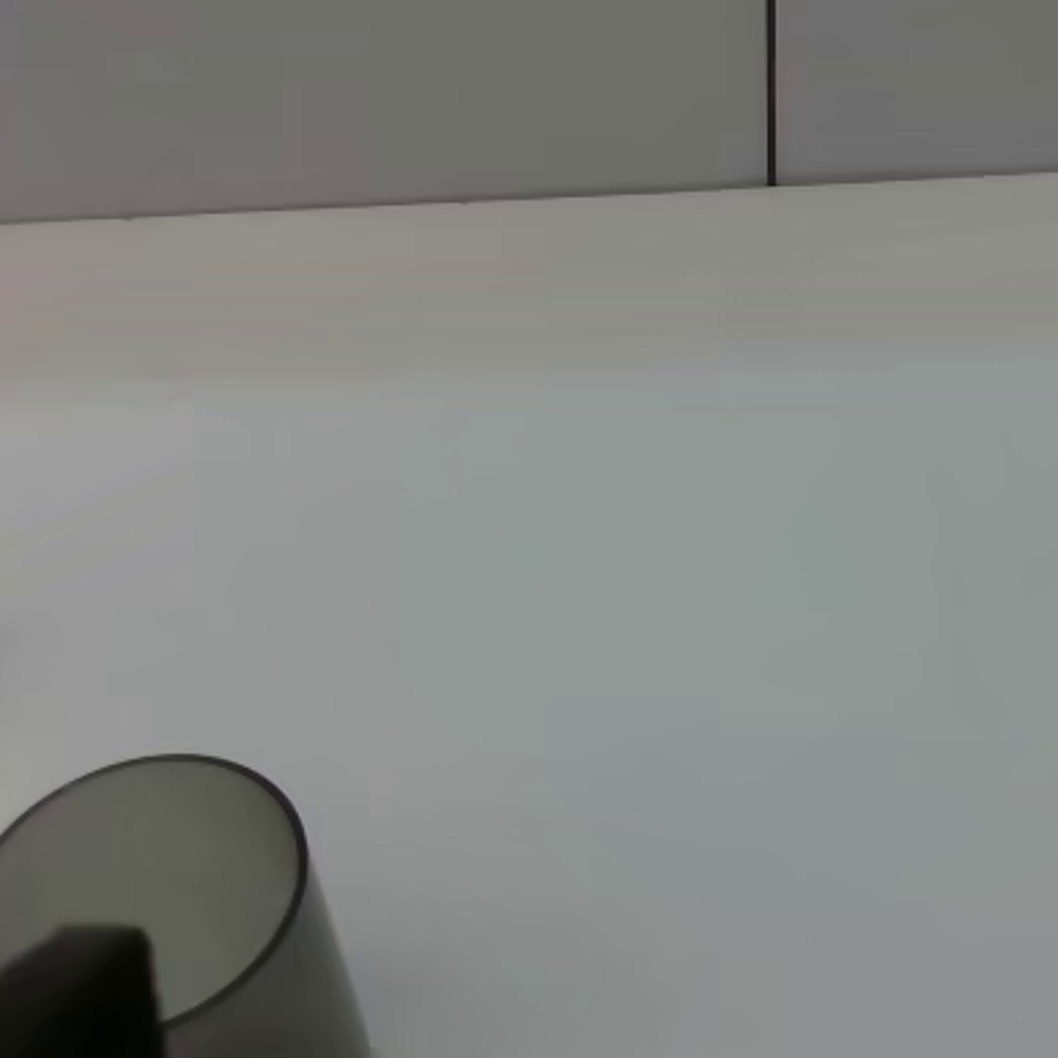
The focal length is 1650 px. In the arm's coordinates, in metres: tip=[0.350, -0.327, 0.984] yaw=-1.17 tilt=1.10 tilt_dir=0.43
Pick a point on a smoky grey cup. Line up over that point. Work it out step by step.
Smoky grey cup: at (185, 977)
Spot straight below the gripper: below the picture
Offset right in the picture ≈ -0.145 m
Offset up in the picture ≈ 0.131 m
Picture right, in the arm's axes = (cos(yaw), sin(yaw)) = (cos(-1.17), sin(-1.17)) = (0.390, -0.921)
Picture up, in the arm's axes = (-sin(yaw), cos(yaw)) = (0.921, 0.390)
Move = offset right · picture right + offset up · picture up = -0.145 · (0.390, -0.921) + 0.131 · (0.921, 0.390) = (0.064, 0.185) m
Target = tip + move = (0.350, -0.327) + (0.064, 0.185) = (0.414, -0.142) m
Length of the move = √(0.064² + 0.185²) = 0.196 m
Lined up before moving (within 0.02 m)? 0.196 ≥ 0.02, so no
